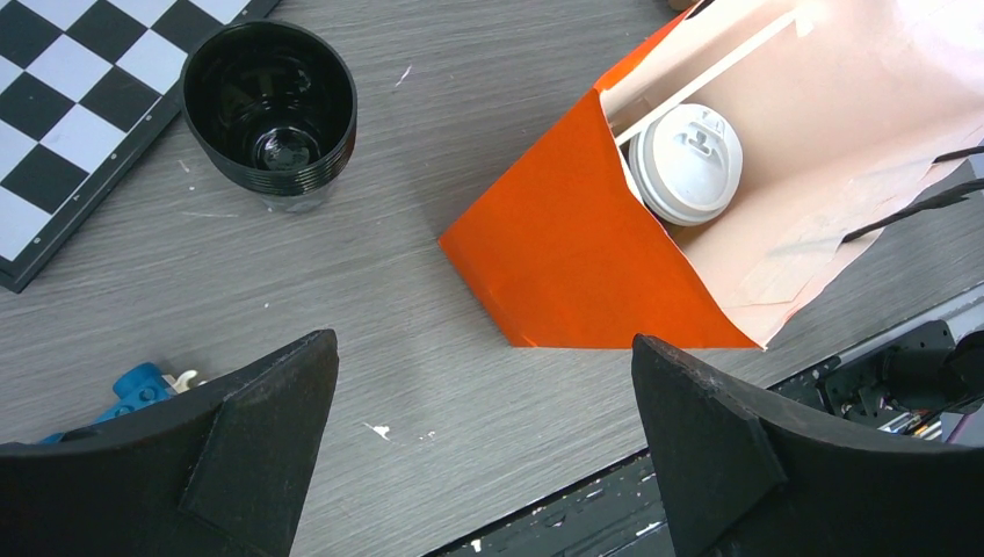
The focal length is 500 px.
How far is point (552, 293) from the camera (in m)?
0.29
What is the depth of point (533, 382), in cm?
42.3
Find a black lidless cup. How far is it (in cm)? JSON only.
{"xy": [268, 86], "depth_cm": 31.8}
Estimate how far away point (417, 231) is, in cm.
41.2
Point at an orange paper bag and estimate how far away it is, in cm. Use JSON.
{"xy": [841, 80], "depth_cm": 29.3}
